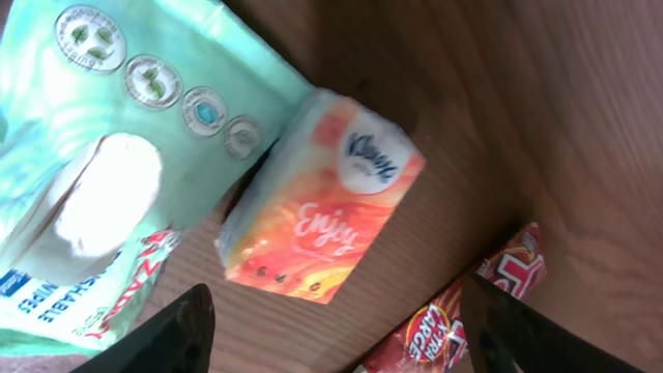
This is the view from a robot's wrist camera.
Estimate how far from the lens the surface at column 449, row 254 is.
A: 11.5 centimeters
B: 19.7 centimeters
B

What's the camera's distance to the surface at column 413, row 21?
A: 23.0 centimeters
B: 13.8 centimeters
B

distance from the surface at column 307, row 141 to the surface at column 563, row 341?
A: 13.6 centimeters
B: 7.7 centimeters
B

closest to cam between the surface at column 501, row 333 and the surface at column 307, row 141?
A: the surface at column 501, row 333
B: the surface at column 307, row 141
A

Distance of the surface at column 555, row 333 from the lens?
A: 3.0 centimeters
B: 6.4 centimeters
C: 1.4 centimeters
B

